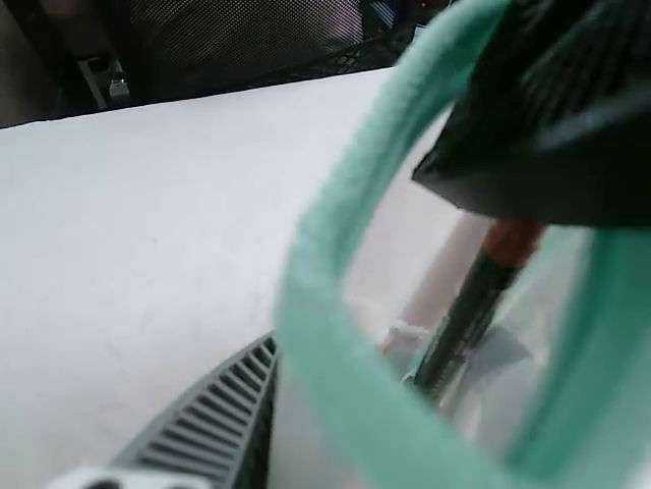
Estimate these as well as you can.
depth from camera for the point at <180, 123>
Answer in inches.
16.9 inches

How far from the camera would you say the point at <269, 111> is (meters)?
0.438 meters

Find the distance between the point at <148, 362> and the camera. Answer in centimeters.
26.8 centimeters

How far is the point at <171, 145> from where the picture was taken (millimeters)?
409 millimeters

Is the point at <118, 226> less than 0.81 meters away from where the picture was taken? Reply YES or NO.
YES

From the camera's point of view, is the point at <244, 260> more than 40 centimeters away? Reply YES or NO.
NO

